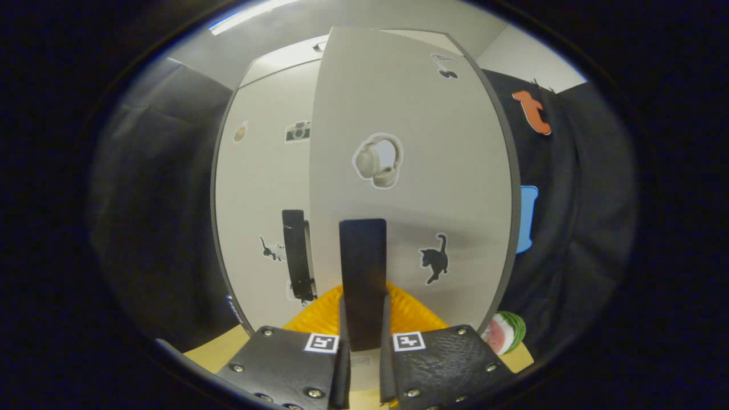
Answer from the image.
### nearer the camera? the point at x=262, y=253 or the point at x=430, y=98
point at x=430, y=98

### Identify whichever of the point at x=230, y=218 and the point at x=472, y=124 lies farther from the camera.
point at x=230, y=218

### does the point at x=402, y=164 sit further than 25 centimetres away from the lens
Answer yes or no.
no

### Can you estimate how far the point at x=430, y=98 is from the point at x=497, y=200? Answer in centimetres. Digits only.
12.1

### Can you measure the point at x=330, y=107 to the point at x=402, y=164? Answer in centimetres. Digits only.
8.8

